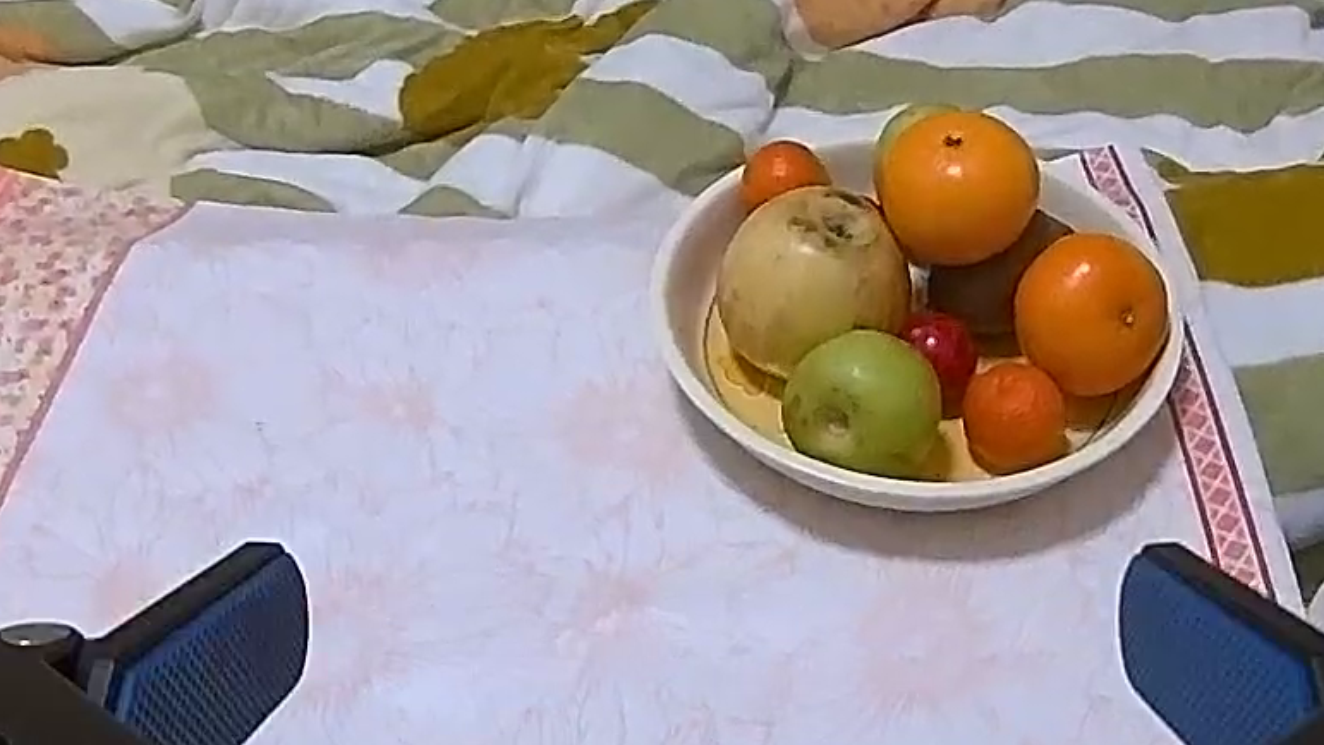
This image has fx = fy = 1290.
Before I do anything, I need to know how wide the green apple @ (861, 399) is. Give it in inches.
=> 2.1 inches
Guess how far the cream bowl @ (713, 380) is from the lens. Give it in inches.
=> 18.6 inches
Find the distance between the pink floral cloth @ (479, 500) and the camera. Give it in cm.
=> 44.5 centimeters
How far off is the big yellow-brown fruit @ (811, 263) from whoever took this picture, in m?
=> 0.445 meters
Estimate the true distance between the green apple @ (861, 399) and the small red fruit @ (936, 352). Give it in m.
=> 0.049 meters
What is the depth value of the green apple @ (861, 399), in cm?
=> 41.3 centimeters
